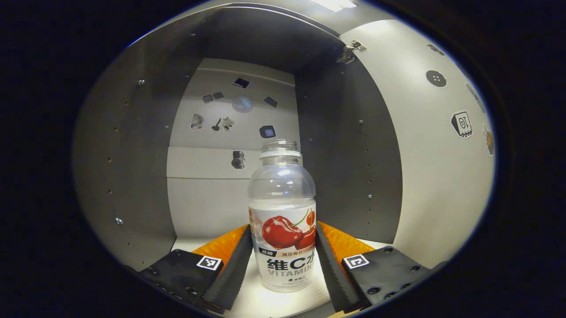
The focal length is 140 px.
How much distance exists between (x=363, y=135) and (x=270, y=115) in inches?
10.22

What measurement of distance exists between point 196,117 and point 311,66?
393mm

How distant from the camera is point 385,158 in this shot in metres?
0.188

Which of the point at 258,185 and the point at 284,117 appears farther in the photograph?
the point at 284,117

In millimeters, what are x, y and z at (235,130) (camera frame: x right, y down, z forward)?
(-116, -89, 331)

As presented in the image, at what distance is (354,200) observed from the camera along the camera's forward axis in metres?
0.239

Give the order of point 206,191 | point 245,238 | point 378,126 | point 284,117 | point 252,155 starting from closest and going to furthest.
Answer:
point 245,238
point 378,126
point 206,191
point 252,155
point 284,117

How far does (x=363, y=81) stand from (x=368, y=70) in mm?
31

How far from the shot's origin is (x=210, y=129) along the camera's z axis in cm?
29.9

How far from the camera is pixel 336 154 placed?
291 millimetres

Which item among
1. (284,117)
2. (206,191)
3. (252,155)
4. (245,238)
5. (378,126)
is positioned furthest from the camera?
(284,117)

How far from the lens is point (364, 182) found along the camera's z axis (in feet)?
0.736

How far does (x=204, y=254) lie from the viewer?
0.243 feet

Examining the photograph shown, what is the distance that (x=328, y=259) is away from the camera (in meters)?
0.075

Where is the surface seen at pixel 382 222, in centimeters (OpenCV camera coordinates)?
(17.2, 11.9, 17.6)

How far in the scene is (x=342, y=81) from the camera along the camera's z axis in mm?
264

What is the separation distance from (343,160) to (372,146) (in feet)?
0.243

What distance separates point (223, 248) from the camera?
0.088 m

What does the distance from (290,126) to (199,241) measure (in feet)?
1.403

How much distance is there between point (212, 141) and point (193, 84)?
0.685 feet

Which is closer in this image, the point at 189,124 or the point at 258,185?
the point at 258,185

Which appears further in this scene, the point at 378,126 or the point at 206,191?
the point at 206,191

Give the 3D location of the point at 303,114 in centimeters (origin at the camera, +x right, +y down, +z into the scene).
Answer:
(6.3, -16.1, 40.2)
